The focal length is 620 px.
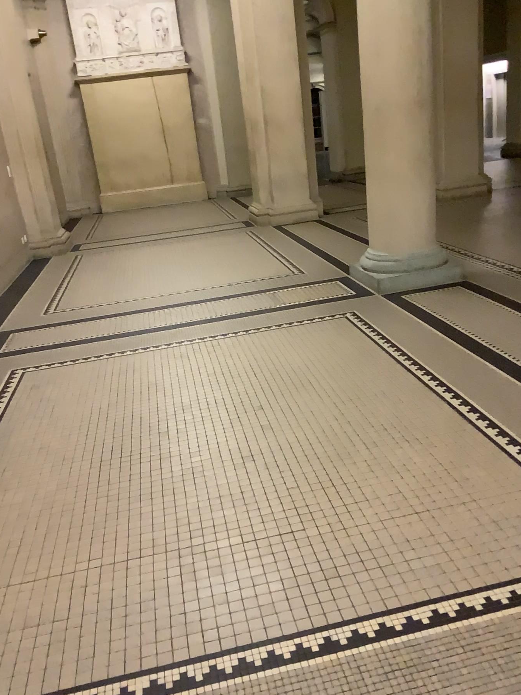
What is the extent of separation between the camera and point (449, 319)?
4.10 metres

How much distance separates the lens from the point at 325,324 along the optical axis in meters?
4.31

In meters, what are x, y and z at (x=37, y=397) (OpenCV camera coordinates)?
(-1.32, 0.30, 3.66)

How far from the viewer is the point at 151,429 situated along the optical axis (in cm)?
308

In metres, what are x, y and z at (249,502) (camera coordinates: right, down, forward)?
(-0.04, 0.60, 2.39)

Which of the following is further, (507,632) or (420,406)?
(420,406)

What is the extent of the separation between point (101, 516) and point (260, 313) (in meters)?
2.58

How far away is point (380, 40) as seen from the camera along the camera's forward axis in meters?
4.41

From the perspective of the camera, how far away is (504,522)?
2085mm

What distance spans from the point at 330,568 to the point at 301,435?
0.91m

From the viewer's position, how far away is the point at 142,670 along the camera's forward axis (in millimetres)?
1682

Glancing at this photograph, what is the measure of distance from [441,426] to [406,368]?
701 mm

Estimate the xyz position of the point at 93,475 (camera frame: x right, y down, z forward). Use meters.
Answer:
(-0.73, 0.56, 2.70)

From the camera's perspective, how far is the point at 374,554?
2.02m

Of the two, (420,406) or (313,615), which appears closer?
(313,615)

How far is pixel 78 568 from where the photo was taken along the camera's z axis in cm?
211

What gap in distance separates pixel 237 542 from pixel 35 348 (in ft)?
9.55

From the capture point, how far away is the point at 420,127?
4614mm

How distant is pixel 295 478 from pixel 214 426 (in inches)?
25.4

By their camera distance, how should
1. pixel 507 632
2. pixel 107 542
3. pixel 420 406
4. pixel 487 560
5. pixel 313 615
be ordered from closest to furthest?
pixel 507 632 < pixel 313 615 < pixel 487 560 < pixel 107 542 < pixel 420 406

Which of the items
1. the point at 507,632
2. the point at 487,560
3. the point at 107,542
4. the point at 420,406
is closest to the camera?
the point at 507,632

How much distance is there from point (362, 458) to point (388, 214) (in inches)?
111

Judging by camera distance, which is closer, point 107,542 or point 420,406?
point 107,542
